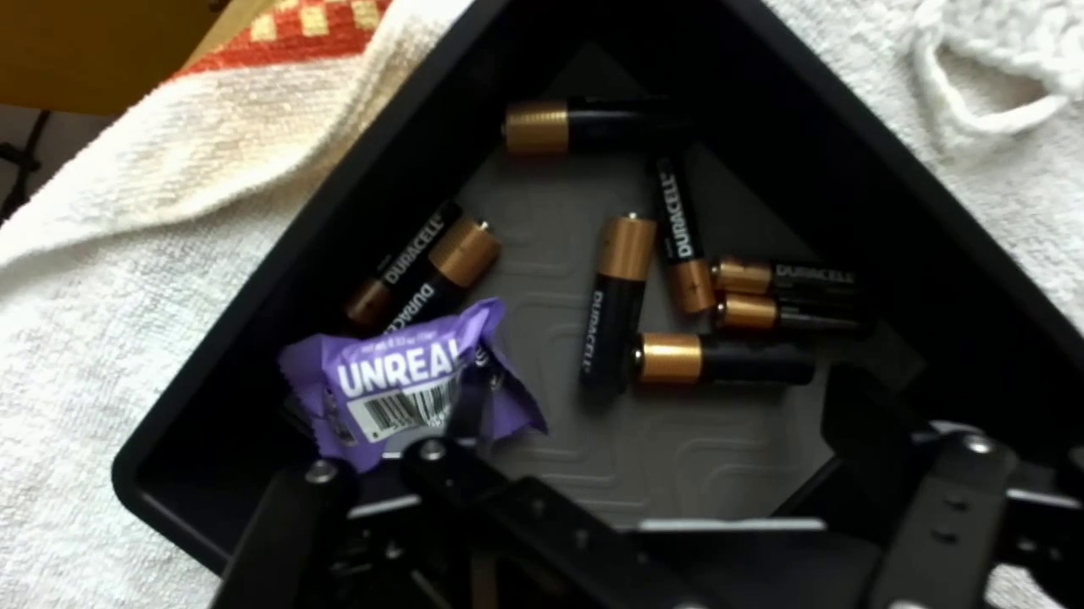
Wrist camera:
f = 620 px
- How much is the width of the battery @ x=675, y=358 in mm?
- 12 mm
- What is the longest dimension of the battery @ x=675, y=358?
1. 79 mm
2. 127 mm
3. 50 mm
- 3
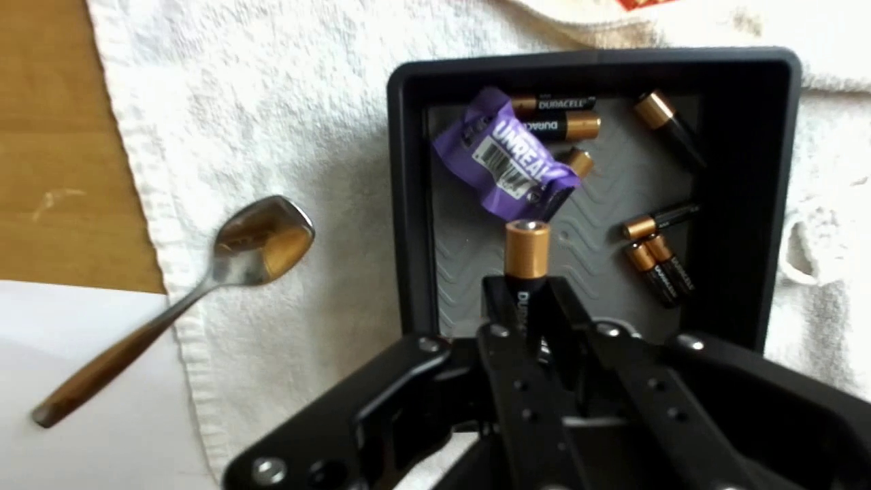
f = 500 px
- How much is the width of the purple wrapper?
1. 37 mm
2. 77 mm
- 1
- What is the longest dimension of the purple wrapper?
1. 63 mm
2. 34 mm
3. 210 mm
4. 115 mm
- 1
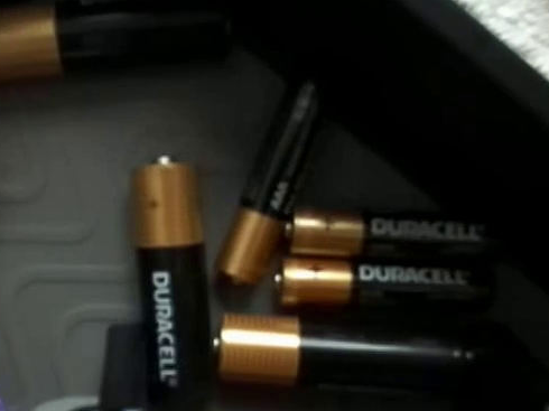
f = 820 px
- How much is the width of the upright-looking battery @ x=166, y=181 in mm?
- 13 mm
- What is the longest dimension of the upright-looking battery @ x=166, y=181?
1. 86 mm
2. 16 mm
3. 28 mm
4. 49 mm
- 4
